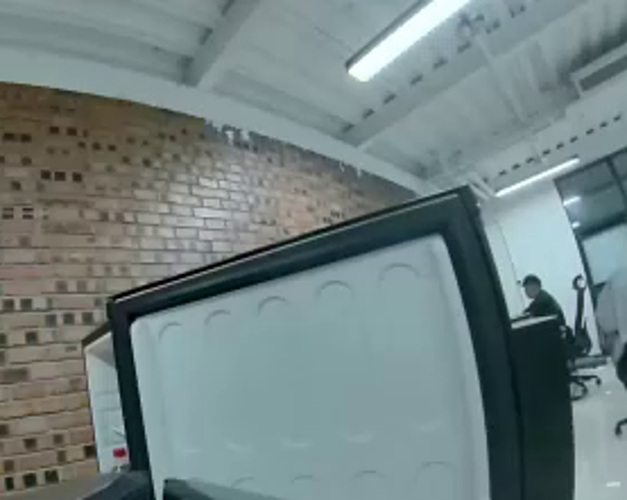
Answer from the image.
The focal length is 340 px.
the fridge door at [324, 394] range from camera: 32 centimeters
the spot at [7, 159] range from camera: 97 centimeters
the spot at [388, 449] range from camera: 30 centimeters
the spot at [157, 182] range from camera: 150 centimeters
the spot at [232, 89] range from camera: 237 centimeters
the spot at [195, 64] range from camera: 202 centimeters
